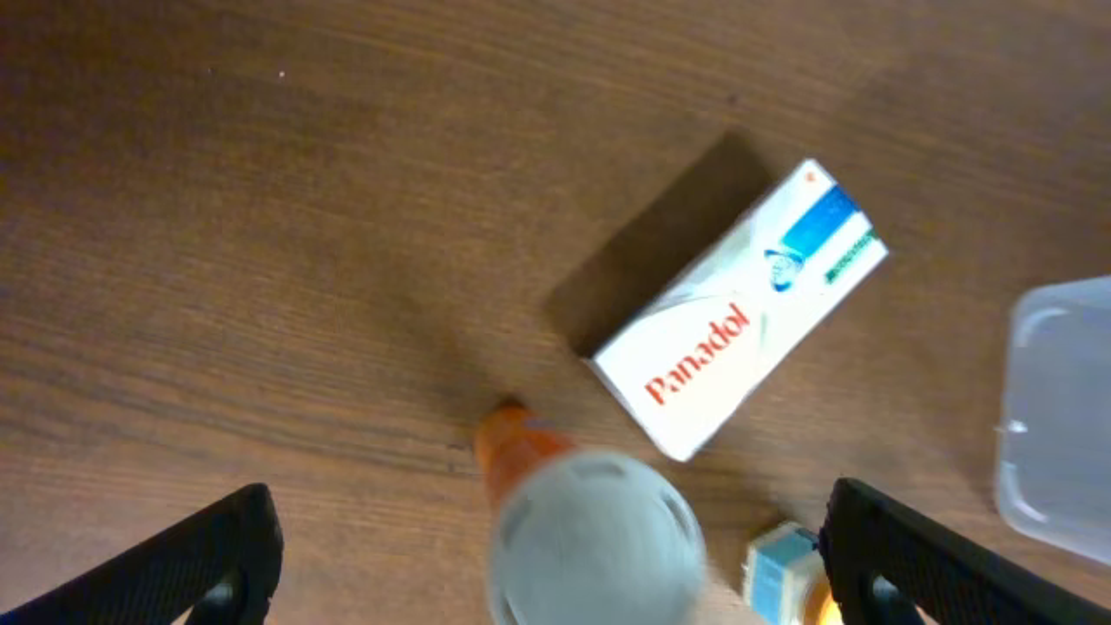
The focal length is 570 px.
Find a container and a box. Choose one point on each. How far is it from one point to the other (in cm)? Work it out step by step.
Container: pixel (1054, 427), depth: about 23.8 cm
Box: pixel (703, 344), depth: about 20.7 cm
Difference in the image plane: about 16.3 cm
Depth difference = 23.8 - 20.7 = 3.1 cm
Distance = sqrt(difference in the image plane^2 + depth difference^2) = sqrt(16.3^2 + 3.1^2) = 16.6 cm
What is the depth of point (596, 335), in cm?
23.1
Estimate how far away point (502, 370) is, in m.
0.224
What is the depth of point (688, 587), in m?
0.087
